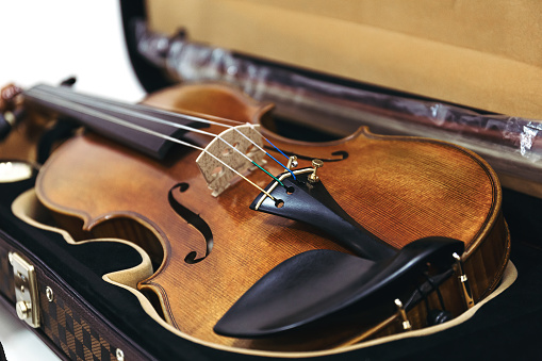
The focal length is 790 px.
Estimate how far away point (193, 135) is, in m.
0.511
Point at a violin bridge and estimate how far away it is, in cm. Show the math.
Location: (230, 157)
Edge pixels: (206, 180), (257, 126)
Size in the image = sqrt((257 - 206)^2 + (180 - 126)^2) = 74 px
Actual size: about 4.3 cm
Depth = focal length * actual size / size in the image = 790 * 4.3 / 74 = 45.9 cm
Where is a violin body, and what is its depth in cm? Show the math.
Location: (257, 239)
Edge pixels: (43, 203), (499, 213)
Size in the image = sqrt((499 - 43)^2 + (213 - 203)^2) = 456 px
Actual size: about 25.3 cm
Depth = focal length * actual size / size in the image = 790 * 25.3 / 456 = 43.8 cm
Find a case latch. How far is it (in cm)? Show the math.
Location: (26, 290)
Edge pixels: (18, 255), (34, 327)
Size in the image = sqrt((34 - 18)^2 + (327 - 255)^2) = 74 px
Actual size: about 4.4 cm
Depth = focal length * actual size / size in the image = 790 * 4.4 / 74 = 47.0 cm
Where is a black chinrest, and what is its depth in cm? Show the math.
Location: (329, 286)
Edge pixels: (214, 327), (463, 244)
Size in the image = sqrt((463 - 214)^2 + (327 - 244)^2) = 262 px
Actual size: about 12.4 cm
Depth = focal length * actual size / size in the image = 790 * 12.4 / 262 = 37.4 cm
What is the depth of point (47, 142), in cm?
61.3
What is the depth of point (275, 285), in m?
0.387
